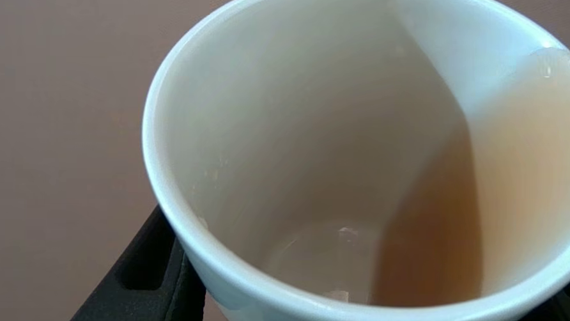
Q: Distance from camera to the spot at pixel (91, 10): does it exceed 70 centimetres? Write 1 for yes and 0 for no.
A: 0
Q: Distance from camera to the small cup at pixel (312, 146): does it exceed 10 centimetres? Write 1 for yes and 0 for no.
A: 1
Q: Distance from camera to the spot at pixel (112, 238): does it exceed 70 centimetres? Write 1 for yes and 0 for no.
A: 0
Q: Distance from camera to the spot at pixel (363, 102): does it exceed 5.8 centimetres? Write 1 for yes and 0 for no.
A: 1
Q: Distance from camera to the spot at pixel (91, 247): does it exceed 10 centimetres? Write 1 for yes and 0 for no.
A: 1
Q: Distance from camera to the spot at pixel (21, 187): does it exceed 15 centimetres? Write 1 for yes and 0 for no.
A: 1
Q: Taking 40 centimetres as the threshold, is the spot at pixel (168, 25) beyond it from the camera? Write 1 for yes and 0 for no.
A: 0
Q: Could you tell me how far apart the small cup at pixel (312, 146) and the spot at pixel (112, 238) really are?
A: about 25.5 centimetres
